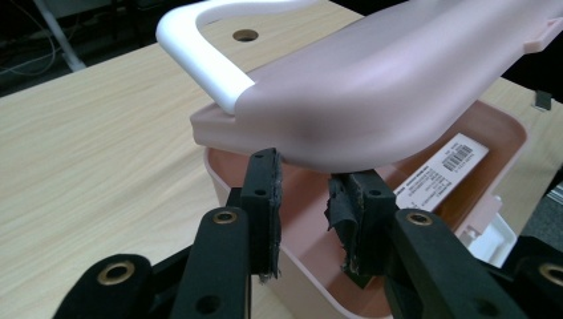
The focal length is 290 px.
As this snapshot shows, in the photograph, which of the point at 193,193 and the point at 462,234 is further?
the point at 193,193

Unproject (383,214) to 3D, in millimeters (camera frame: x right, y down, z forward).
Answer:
(27, 14, 76)

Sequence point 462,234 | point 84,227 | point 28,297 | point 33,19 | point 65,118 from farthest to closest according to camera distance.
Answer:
1. point 33,19
2. point 65,118
3. point 84,227
4. point 28,297
5. point 462,234

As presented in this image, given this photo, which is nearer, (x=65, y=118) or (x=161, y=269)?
(x=161, y=269)

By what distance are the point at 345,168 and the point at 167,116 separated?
0.37 meters

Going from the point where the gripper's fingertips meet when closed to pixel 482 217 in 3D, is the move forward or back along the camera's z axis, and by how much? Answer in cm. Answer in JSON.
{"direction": "forward", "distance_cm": 5.9}

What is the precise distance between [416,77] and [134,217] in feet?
1.00

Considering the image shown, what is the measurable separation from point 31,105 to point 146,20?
170.8cm

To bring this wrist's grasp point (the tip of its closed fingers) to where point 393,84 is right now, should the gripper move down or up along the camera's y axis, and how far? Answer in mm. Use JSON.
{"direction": "up", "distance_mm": 30}

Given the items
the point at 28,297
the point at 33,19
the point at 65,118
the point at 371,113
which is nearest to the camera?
the point at 371,113

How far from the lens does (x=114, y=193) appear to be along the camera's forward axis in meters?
0.32

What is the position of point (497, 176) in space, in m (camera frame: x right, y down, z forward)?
(0.146, 0.011, 0.194)

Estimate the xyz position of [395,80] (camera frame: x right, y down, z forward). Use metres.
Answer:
(0.034, -0.024, 0.086)

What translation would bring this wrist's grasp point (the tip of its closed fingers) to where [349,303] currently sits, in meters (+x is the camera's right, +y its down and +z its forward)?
(0.052, 0.122, 0.144)

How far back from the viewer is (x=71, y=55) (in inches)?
56.88

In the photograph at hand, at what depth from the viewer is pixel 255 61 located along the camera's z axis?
1.630 feet

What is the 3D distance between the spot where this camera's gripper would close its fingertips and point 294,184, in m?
0.20

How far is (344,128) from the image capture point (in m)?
0.09

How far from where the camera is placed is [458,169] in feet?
0.77

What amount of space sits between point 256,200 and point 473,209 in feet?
0.53

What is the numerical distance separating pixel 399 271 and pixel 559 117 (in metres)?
0.53

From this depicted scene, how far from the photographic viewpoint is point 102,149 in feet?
1.19

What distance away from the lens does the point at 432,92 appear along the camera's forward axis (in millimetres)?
92

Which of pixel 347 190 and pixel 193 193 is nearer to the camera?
pixel 347 190

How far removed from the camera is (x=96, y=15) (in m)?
1.71

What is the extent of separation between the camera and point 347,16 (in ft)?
2.02
